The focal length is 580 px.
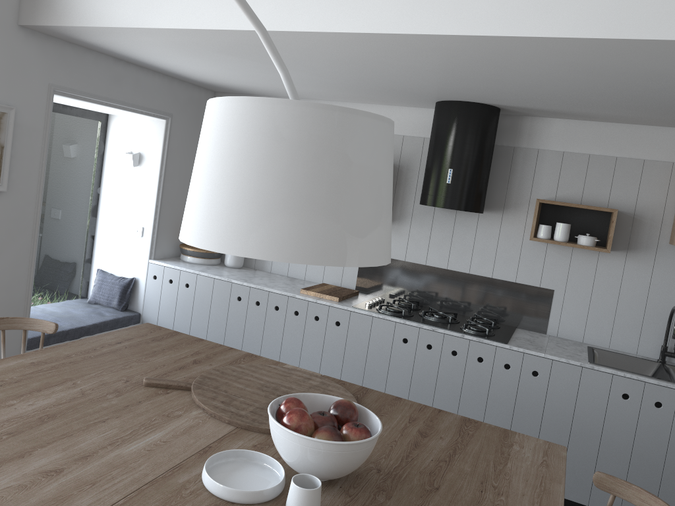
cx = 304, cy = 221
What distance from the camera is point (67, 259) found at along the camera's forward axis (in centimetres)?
453

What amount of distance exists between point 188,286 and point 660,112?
3.64m

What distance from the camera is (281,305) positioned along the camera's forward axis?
13.1ft

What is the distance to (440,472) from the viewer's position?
1.71 meters

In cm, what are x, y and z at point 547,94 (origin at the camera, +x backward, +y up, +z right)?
(-305, 67, 127)

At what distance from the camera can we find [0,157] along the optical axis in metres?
3.20

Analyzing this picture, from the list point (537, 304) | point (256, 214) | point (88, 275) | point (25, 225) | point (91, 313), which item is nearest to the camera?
point (256, 214)

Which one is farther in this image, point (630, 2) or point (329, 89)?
point (329, 89)

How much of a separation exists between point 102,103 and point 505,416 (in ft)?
10.4

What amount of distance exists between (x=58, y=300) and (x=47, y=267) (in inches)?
12.3

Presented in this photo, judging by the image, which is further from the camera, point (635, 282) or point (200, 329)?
point (200, 329)

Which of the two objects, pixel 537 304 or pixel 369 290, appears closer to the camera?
pixel 537 304

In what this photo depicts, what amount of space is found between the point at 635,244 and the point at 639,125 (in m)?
0.73

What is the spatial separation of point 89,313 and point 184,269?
76cm

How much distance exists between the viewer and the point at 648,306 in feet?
11.7

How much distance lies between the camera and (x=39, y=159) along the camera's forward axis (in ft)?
11.3

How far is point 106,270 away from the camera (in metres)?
4.69

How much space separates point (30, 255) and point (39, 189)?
40 centimetres

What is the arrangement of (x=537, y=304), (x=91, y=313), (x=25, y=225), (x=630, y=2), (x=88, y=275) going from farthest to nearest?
(x=88, y=275), (x=91, y=313), (x=537, y=304), (x=25, y=225), (x=630, y=2)

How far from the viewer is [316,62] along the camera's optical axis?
10.0 feet

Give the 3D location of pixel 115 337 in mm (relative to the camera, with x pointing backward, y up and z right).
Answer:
(-2524, -500, -814)

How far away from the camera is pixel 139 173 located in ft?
14.9

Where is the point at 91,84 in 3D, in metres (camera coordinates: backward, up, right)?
(-3.71, 0.87, -1.36)
